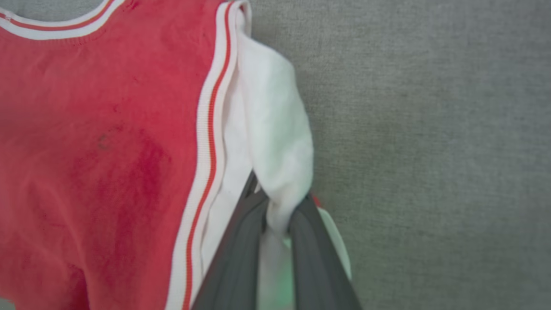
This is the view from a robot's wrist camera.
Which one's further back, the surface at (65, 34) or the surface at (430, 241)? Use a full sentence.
Between the surface at (65, 34) and the surface at (430, 241), the more distant from the lens is the surface at (65, 34).
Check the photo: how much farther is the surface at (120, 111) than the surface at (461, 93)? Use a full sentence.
The surface at (120, 111) is more remote from the camera than the surface at (461, 93) by 3.5 centimetres.
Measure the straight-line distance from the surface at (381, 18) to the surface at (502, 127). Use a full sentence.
The vector from the surface at (381, 18) to the surface at (502, 127) has a length of 8.2 centimetres.
